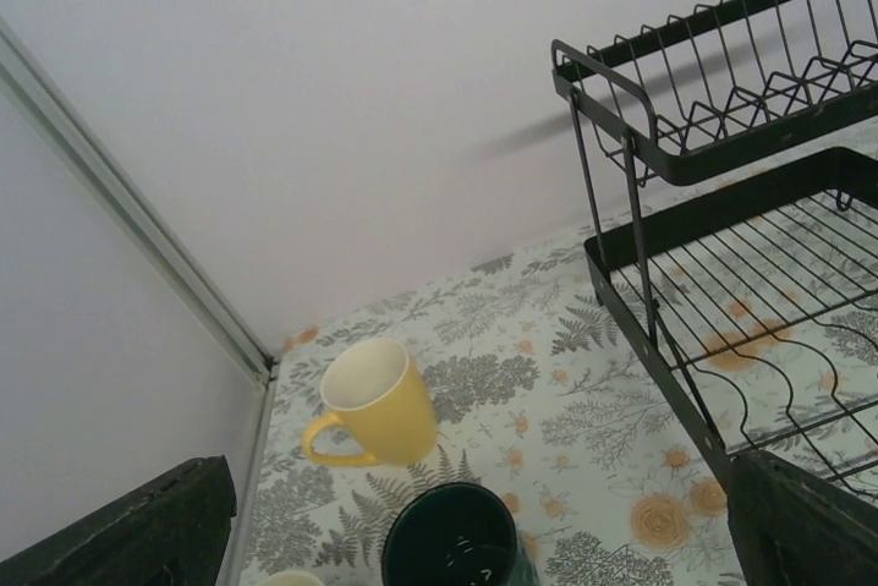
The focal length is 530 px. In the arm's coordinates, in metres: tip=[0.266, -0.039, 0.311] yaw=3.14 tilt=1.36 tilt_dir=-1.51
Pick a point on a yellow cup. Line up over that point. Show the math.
Yellow cup: pixel (379, 406)
Spot straight below the gripper: below the picture
Error right in the picture ~ -0.144 m
Error up in the picture ~ 0.222 m
Picture right, in the arm's axes = (cos(yaw), sin(yaw)) = (cos(3.14), sin(3.14)) = (-1.000, 0.002)
Picture up, in the arm's axes = (-sin(yaw), cos(yaw)) = (-0.002, -1.000)
Move = error right * picture right + error up * picture up = -0.144 * (-1.000, 0.002) + 0.222 * (-0.002, -1.000) = (0.144, -0.222) m
New position = tip + move = (0.266, -0.039) + (0.144, -0.222) = (0.410, -0.261) m
Distance to move = sqrt(0.144**2 + (-0.222)**2) = 0.265 m
Lined up to begin with (within 0.02 m)? 0.265 >= 0.02, so no
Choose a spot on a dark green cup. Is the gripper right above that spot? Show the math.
Dark green cup: pixel (451, 547)
Spot straight below the gripper: below the picture
Error right in the picture ~ -0.101 m
Error up in the picture ~ 0.129 m
Picture right, in the arm's axes = (cos(yaw), sin(yaw)) = (cos(3.14), sin(3.14)) = (-1.000, 0.002)
Picture up, in the arm's axes = (-sin(yaw), cos(yaw)) = (-0.002, -1.000)
Move = error right * picture right + error up * picture up = -0.101 * (-1.000, 0.002) + 0.129 * (-0.002, -1.000) = (0.101, -0.129) m
New position = tip + move = (0.266, -0.039) + (0.101, -0.129) = (0.367, -0.168) m
Distance to move = sqrt(0.101**2 + (-0.129)**2) = 0.164 m
Lined up (within 0.02 m)? 0.164 >= 0.02, so no
